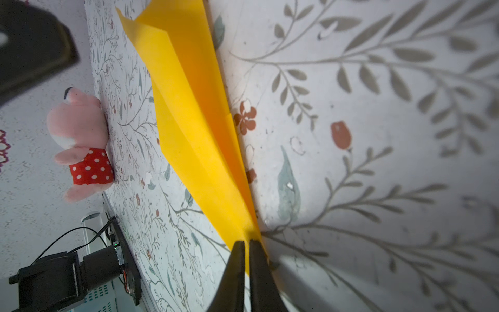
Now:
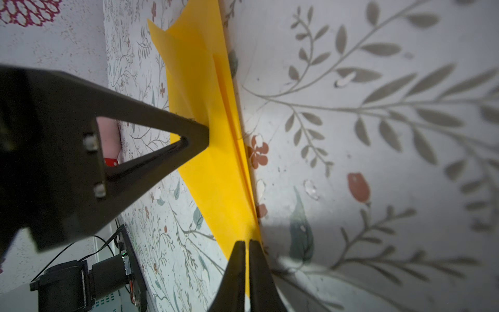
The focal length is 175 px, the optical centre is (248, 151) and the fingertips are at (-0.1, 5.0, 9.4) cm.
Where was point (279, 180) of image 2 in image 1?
[267, 142]
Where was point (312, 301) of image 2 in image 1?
[299, 254]
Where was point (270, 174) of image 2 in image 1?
[259, 138]
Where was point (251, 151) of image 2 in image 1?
[239, 118]
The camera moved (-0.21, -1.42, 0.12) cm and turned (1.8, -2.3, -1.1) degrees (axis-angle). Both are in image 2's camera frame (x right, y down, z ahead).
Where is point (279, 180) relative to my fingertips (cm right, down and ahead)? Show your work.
Same point in image 1: (267, 142)
Lens distortion: small
Without the rotation = (267, 142) rotated by (-1.8, 2.3, 1.1) degrees = (274, 148)
Parallax in y = 148 - 180 = -32 px
Pixels from centre = 148 - 151 = -3 px
Depth = (focal length * move down - pixels from centre * move ahead) / parallax = (175 * (-1.42) - (-3) * 0.12) / (-32) = (-248.5 - (-0.36)) / (-32) = -248.14 / (-32) = 7.8 cm
Right of the camera = (x - centre x) * depth / focal length = (279 - 248) * 7.8 / 175 = 1.4 cm
Down from the camera = (y - centre y) * depth / focal length = (180 - 151) * 7.8 / 175 = 1.3 cm
From the fingertips = (right, down, depth) - fingertips = (1.4, 1.3, 7.8) - (-0.1, 5.0, 9.4) = (1.5, -3.7, -1.6) cm
Is that point where the fingertips would close? no
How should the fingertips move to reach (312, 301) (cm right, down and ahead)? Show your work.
Same point in image 1: (299, 254)
Lens distortion: small
Without the rotation = (299, 254) rotated by (-1.8, 2.3, 1.1) degrees = (306, 264)
Parallax in y = 264 - 301 = -37 px
Pixels from centre = 264 - 151 = 113 px
Depth = (focal length * move down - pixels from centre * move ahead) / parallax = (175 * (-1.42) - 113 * 0.12) / (-37) = (-248.5 - 13.56) / (-37) = -262.06 / (-37) = 7.1 cm
Right of the camera ~ 2.6 cm
Down from the camera ~ 5.7 cm
From the fingertips = (right, down, depth) - fingertips = (2.6, 5.7, 7.1) - (-0.1, 5.0, 9.4) = (2.7, 0.7, -2.3) cm
Is that point where the fingertips would close? maybe
